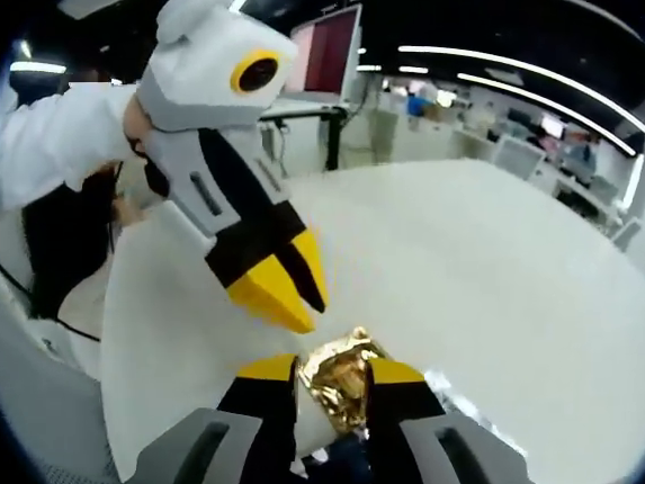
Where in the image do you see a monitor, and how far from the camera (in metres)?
[333,52], 0.411 metres

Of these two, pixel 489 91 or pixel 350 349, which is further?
pixel 489 91

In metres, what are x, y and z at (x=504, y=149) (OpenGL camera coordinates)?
(1.183, 0.620, -1.133)

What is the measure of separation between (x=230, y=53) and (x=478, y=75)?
492.1cm

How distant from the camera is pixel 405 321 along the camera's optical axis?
0.601 ft

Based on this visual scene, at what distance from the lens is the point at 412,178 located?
474 millimetres

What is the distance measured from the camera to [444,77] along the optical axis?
3.266 metres

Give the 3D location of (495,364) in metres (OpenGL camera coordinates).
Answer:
(0.143, -0.101, -0.139)

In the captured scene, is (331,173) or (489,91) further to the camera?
(489,91)

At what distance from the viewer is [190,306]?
7.29 inches

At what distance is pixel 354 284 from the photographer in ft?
0.715

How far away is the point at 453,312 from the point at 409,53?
517.6 cm

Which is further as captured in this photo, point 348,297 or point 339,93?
point 339,93

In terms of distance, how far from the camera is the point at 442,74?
3.259 meters

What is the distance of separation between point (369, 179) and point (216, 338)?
1.261 ft

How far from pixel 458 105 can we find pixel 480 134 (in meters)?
2.048

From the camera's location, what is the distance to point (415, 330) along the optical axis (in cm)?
17.6

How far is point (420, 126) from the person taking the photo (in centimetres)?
233.8

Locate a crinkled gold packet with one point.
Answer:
(340,385)
